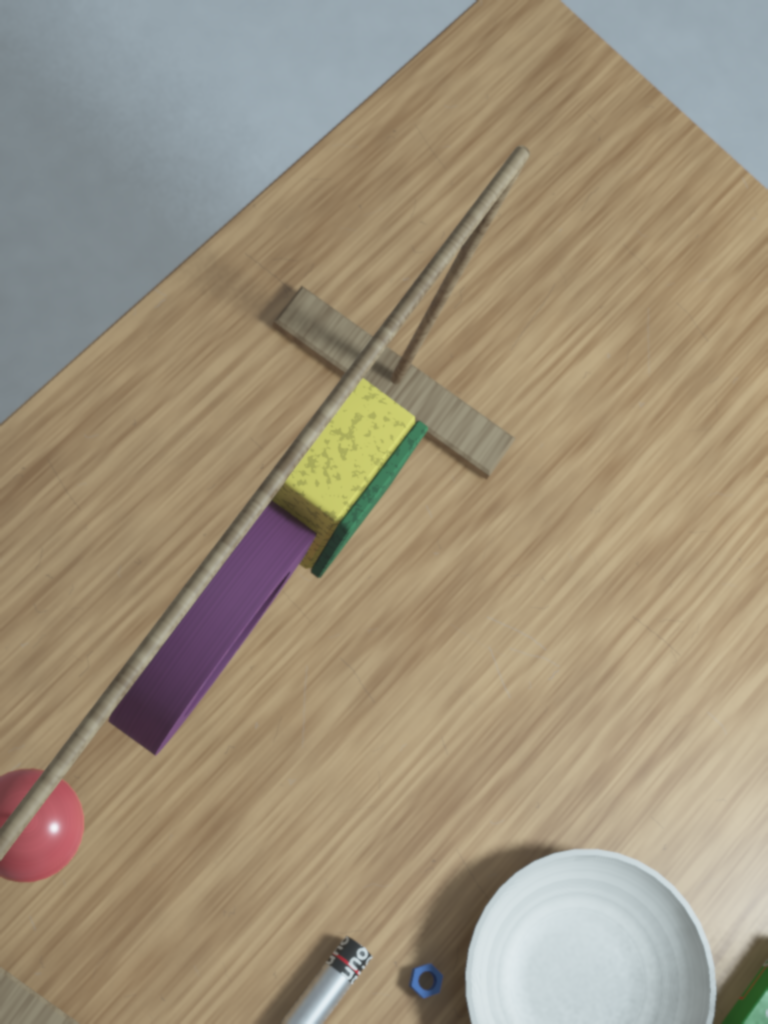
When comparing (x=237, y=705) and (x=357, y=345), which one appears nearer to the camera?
(x=237, y=705)

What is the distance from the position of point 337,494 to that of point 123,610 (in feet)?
0.944

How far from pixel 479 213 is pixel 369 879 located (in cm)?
39.5

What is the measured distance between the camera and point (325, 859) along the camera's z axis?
864mm

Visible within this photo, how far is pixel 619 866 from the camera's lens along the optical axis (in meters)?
0.870

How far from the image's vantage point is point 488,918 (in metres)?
0.846

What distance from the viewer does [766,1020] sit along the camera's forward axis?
85.8 centimetres

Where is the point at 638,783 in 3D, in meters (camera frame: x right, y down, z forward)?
(0.149, 0.159, 0.910)

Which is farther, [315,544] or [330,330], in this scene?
[330,330]

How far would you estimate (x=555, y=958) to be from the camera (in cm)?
86.9

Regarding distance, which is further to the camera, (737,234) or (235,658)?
(737,234)

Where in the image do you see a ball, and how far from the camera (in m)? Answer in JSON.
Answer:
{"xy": [43, 830], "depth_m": 0.573}

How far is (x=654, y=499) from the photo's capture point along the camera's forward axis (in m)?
0.961

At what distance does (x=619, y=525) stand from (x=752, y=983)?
27.7cm

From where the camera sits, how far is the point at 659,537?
0.954 m

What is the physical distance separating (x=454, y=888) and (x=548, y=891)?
53 millimetres

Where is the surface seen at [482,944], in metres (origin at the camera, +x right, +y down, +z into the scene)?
(0.054, 0.236, 0.847)

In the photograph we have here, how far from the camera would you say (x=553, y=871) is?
34.12 inches
